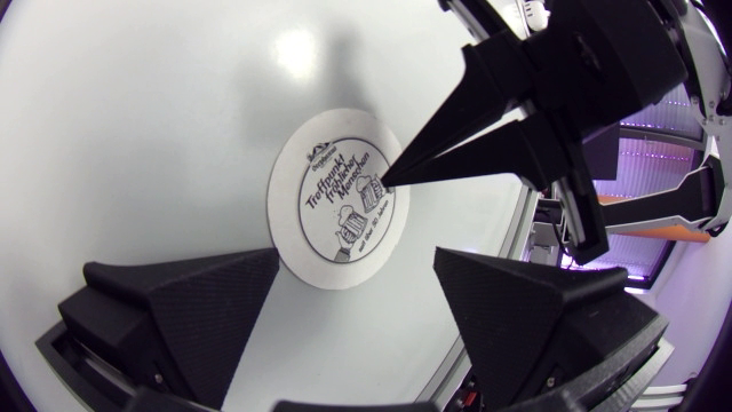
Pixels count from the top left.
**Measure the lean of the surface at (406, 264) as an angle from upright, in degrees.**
90°.

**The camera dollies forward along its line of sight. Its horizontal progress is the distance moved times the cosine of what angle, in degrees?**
45°.

